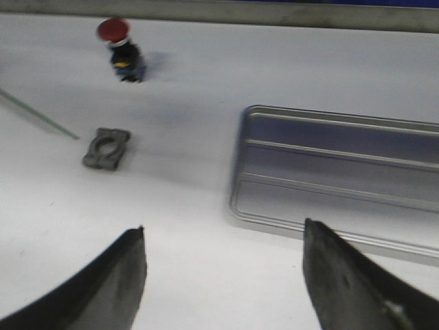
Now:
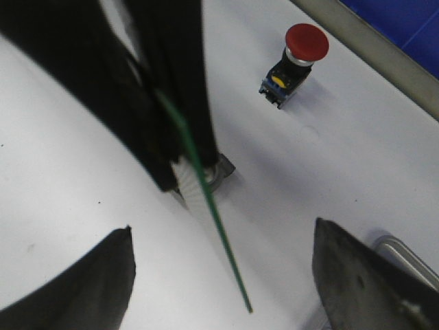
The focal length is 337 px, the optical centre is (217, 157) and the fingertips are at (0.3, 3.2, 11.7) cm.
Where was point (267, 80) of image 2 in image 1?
[116, 69]
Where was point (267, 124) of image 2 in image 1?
[136, 95]
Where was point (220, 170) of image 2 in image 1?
[118, 139]
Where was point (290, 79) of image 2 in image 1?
[126, 58]
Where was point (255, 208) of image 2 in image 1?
[158, 146]
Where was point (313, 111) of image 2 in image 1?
[164, 70]
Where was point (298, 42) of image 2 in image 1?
[107, 33]
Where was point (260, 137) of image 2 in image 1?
[136, 106]
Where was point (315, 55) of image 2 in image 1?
[122, 33]
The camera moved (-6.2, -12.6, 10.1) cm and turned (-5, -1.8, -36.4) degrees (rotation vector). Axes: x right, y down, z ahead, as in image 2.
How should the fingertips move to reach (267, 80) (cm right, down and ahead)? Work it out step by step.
In image 1: (116, 69)
Lens distortion: small
With the camera's turn undone = (116, 69) rotated by (5, 1.8, 36.4) degrees = (206, -2)
Parallax in y = -2 - 80 = -82 px
Pixels from centre = -2 - 157 = -159 px
Depth = (focal length * move down - pixels from centre * move ahead) / parallax = (337 * (-12.6) - (-159) * 10.1) / (-82) = (-4246.2 - (-1605.9)) / (-82) = -2640.3 / (-82) = 32.2 cm
Right of the camera = (x - centre x) * depth / focal length = (267 - 217) * 32.2 / 337 = 4.8 cm
Down from the camera = (y - centre y) * depth / focal length = (80 - 157) * 32.2 / 337 = -7.4 cm
Offset = (right, down, depth) - fingertips = (4.8, -7.4, 32.2) - (0.3, 3.2, 11.7) = (4.5, -10.6, 20.5) cm
Between the fingers? no
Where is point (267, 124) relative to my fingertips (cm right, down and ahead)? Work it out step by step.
In image 1: (136, 95)
Lens distortion: small
With the camera's turn undone = (136, 95) rotated by (5, 1.8, 36.4) degrees = (207, 33)
Parallax in y = 33 - 124 = -91 px
Pixels from centre = 33 - 157 = -124 px
Depth = (focal length * move down - pixels from centre * move ahead) / parallax = (337 * (-12.6) - (-124) * 10.1) / (-91) = (-4246.2 - (-1252.4)) / (-91) = -2993.8 / (-91) = 32.9 cm
Right of the camera = (x - centre x) * depth / focal length = (267 - 217) * 32.9 / 337 = 4.9 cm
Down from the camera = (y - centre y) * depth / focal length = (124 - 157) * 32.9 / 337 = -3.2 cm
Offset = (right, down, depth) - fingertips = (4.9, -3.2, 32.9) - (0.3, 3.2, 11.7) = (4.6, -6.4, 21.2) cm
Between the fingers? no
